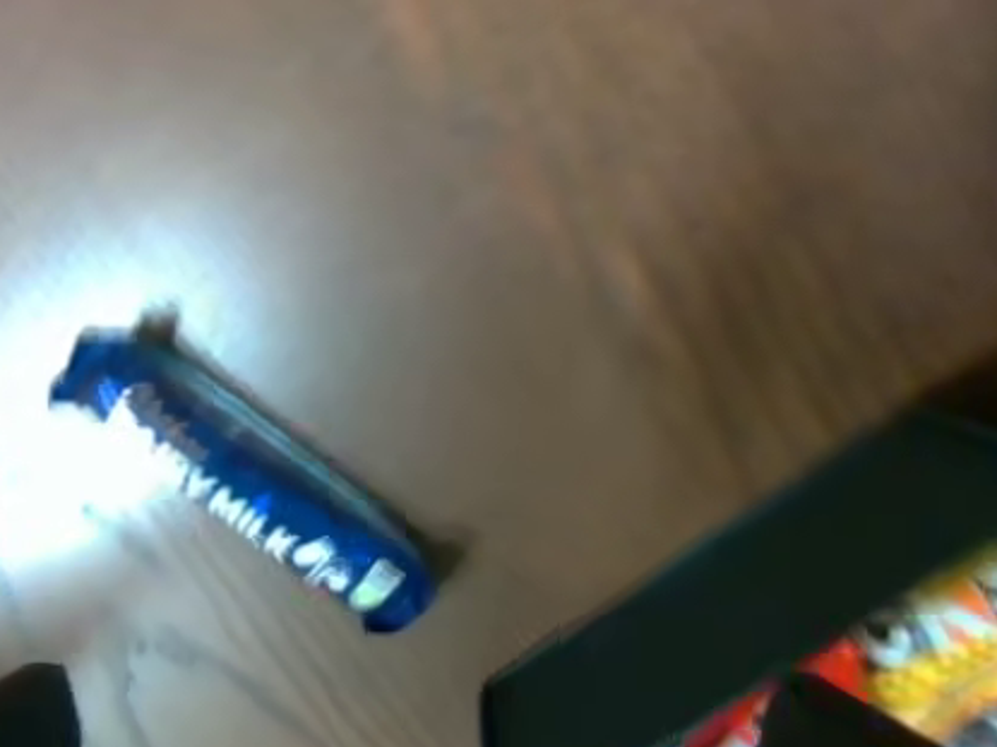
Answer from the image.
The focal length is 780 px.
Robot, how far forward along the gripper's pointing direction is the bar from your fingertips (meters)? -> The forward offset of the bar from the gripper's fingertips along the tool axis is 0.153 meters.
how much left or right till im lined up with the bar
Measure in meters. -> Compared with the fingertips, the bar sits off to the side by 0.056 meters to the left.
